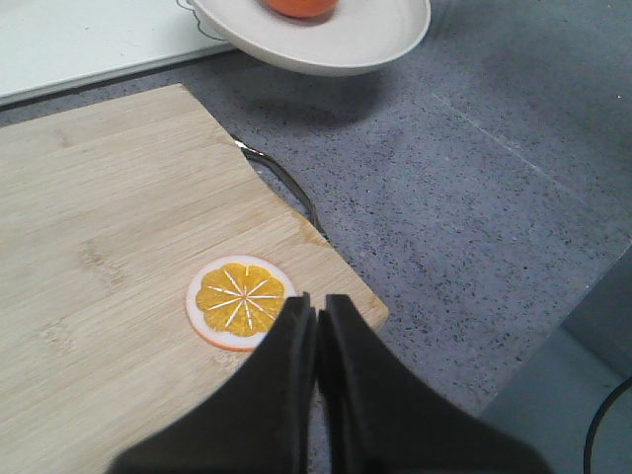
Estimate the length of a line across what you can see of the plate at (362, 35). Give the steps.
True span ≈ 15.4 cm
Opposite edges: (225, 38), (422, 38)
Apparent span = 422 − 225 = 197 px
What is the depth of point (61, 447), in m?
0.203
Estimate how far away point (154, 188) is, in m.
0.302
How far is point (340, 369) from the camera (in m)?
0.090
